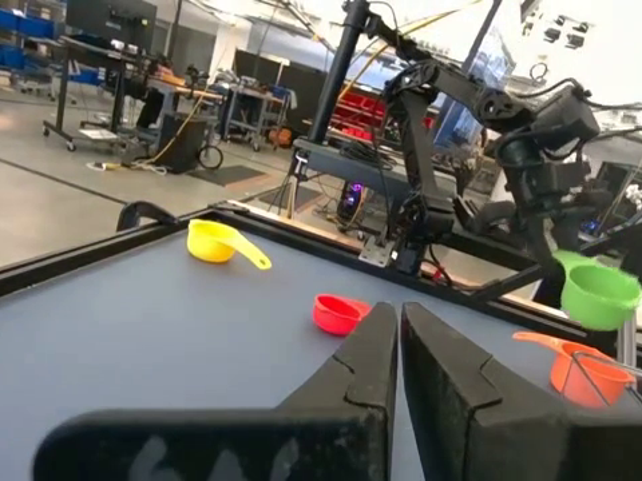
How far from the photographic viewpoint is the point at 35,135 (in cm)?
461.5

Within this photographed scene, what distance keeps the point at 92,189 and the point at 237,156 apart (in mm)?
2255

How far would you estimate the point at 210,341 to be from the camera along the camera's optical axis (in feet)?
1.466

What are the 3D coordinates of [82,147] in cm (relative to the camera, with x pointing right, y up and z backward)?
(-243.1, 95.3, -465.4)

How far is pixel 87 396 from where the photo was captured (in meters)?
0.338

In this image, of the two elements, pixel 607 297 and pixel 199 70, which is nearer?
pixel 607 297

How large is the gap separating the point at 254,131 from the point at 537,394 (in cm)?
562.1

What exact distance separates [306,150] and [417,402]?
1.170 meters

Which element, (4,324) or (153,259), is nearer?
(4,324)

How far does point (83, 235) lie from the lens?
8.954 feet

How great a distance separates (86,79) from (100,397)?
585.8 cm

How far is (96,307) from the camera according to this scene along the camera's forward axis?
45.3cm

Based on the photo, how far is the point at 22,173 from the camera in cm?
346.6

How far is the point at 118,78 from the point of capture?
4.421 m

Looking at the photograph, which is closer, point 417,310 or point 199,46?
point 417,310

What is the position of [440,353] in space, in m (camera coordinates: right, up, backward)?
(0.021, -0.020, -0.074)

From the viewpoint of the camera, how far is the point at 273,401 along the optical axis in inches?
15.14

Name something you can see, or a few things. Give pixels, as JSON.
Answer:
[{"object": "orange cup", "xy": [575, 372]}]
